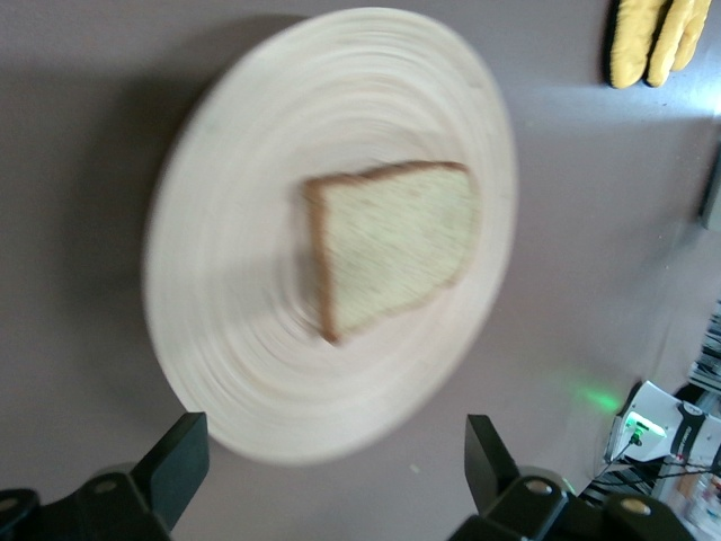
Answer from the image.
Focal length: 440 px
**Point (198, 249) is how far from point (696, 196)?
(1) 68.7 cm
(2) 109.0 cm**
(2) 109.0 cm

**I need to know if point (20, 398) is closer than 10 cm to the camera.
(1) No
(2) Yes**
(1) No

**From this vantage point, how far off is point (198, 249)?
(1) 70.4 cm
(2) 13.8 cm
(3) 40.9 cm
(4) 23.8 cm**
(4) 23.8 cm

